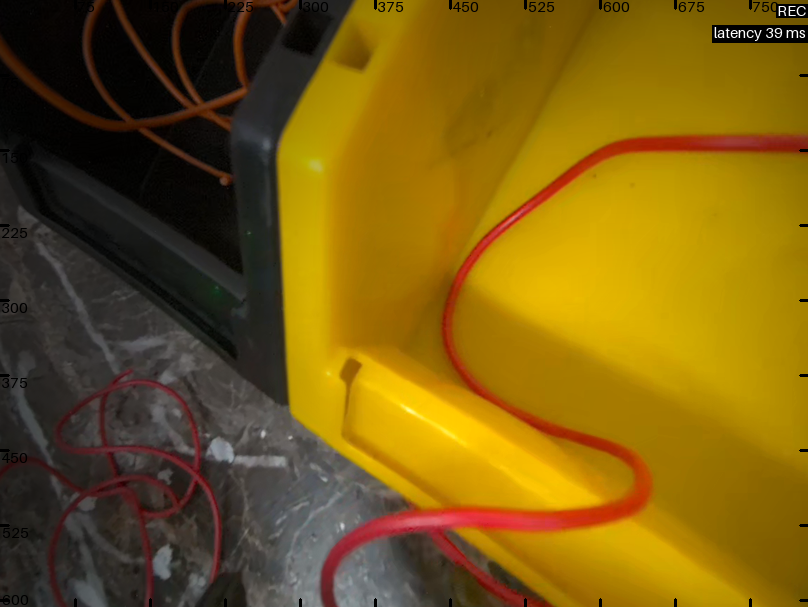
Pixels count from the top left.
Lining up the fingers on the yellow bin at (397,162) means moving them 1.0 centimetres right and 7.5 centimetres up.
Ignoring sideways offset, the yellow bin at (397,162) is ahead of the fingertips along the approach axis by 1.8 centimetres.
